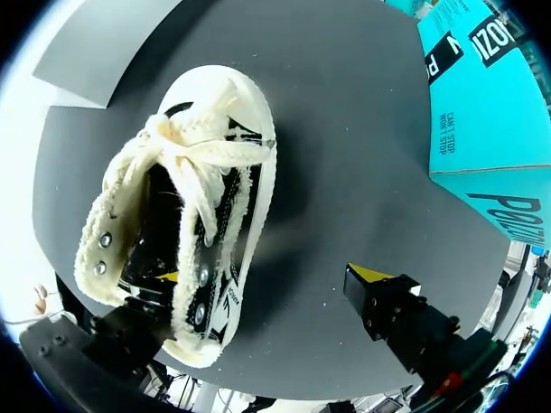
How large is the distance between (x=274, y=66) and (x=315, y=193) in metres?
0.129

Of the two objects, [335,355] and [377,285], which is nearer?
[377,285]

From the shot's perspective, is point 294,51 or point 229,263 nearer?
point 229,263

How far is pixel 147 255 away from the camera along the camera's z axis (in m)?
0.078

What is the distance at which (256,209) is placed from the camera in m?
0.120

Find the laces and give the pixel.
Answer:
(204, 149)

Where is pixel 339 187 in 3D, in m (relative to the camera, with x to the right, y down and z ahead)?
(0.054, -0.016, 0.154)

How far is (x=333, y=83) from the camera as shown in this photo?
0.147 m

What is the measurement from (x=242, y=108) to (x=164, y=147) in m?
0.045

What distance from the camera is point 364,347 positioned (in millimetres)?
169

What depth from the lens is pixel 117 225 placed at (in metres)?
0.071

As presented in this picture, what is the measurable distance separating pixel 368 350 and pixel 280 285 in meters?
0.160

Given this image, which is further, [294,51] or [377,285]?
[294,51]

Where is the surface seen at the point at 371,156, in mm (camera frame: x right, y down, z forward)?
(87, -44, 152)

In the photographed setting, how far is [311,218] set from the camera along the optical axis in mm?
157

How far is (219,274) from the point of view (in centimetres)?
9.3

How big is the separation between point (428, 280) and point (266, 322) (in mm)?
195

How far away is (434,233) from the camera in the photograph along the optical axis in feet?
0.513
